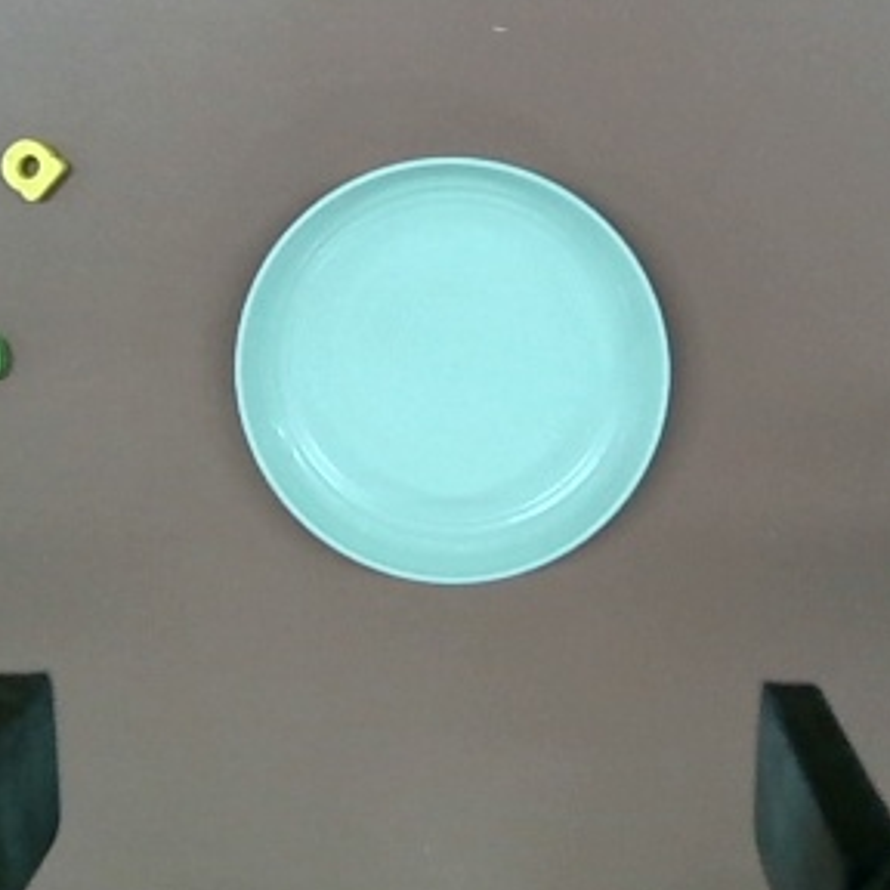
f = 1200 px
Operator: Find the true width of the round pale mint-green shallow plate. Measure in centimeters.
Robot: 19.9 cm
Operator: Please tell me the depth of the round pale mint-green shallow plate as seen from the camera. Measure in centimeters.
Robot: 56.7 cm
